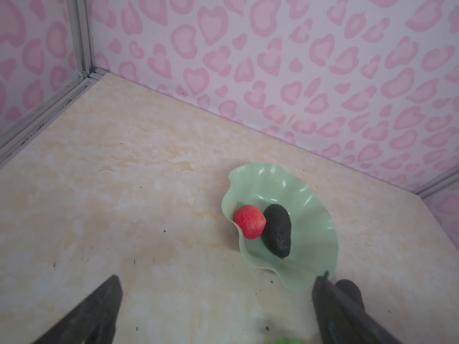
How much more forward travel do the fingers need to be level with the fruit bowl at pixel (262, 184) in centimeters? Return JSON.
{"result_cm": 30.6}
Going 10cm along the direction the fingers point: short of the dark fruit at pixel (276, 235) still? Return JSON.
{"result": true}
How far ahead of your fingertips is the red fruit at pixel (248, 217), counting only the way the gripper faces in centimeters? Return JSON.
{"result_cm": 20.3}
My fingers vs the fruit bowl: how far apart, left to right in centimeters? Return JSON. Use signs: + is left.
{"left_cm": -10.5}
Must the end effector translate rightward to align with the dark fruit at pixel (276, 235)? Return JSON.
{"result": true}
